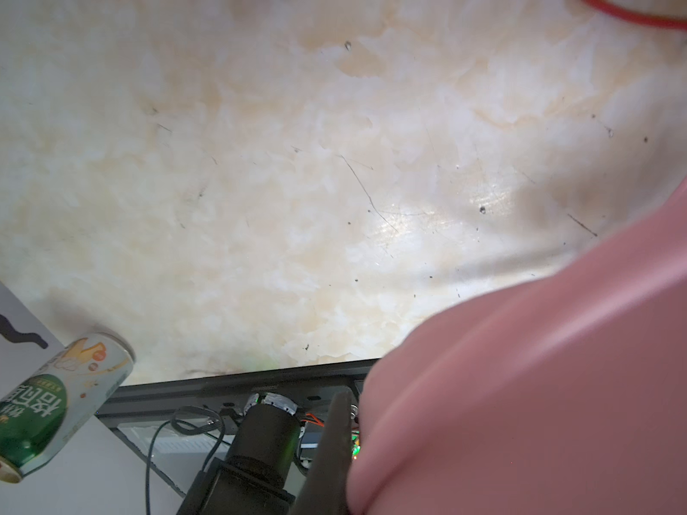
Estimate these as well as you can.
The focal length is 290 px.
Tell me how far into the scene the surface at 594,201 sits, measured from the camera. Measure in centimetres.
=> 17.0 centimetres
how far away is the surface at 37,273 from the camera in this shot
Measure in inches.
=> 12.3 inches
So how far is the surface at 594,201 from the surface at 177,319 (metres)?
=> 0.363 metres
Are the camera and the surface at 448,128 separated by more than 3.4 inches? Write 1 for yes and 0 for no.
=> 1
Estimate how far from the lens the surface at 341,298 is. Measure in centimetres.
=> 24.9 centimetres
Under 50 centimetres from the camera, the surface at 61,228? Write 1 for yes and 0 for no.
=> 1
